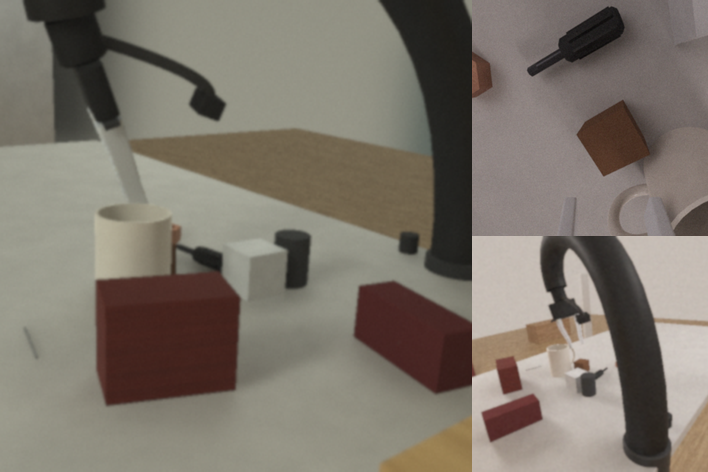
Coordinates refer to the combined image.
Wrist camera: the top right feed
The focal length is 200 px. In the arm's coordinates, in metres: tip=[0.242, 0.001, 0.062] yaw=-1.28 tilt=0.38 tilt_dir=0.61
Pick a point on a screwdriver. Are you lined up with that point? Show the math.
Screwdriver: at (584, 39)
Spot straight below the gripper: (614, 166)
Error right in the picture ≈ -0.026 m
Error up in the picture ≈ 0.097 m
Picture right, in the arm's axes = (cos(yaw), sin(yaw)) = (cos(-1.28), sin(-1.28)) = (0.287, -0.958)
Picture up, in the arm's axes = (-sin(yaw), cos(yaw)) = (0.958, 0.287)
Move = error right × picture right + error up × picture up = -0.026 × (0.287, -0.958) + 0.097 × (0.958, 0.287) = (0.085, 0.053) m
Target = tip + move = (0.242, 0.001) + (0.085, 0.053) = (0.327, 0.054) m
Distance to move = √(0.085² + 0.053²) = 0.100 m
Lined up (within 0.02 m)? 0.100 ≥ 0.02, so no
